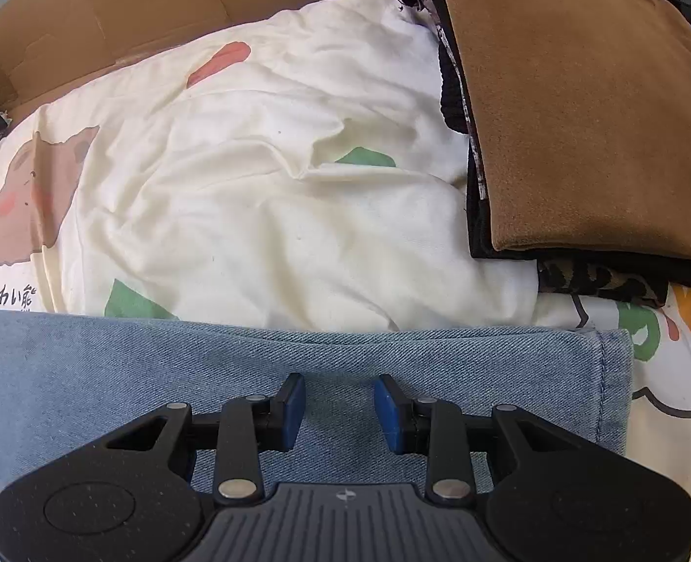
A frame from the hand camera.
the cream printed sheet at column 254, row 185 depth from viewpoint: 0.207 m
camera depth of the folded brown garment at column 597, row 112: 0.124 m
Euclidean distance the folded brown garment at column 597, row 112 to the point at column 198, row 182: 0.231 m
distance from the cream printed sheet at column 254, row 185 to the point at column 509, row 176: 0.143 m
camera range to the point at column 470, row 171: 0.162 m
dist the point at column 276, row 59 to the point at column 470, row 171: 0.229 m
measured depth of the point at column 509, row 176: 0.126 m
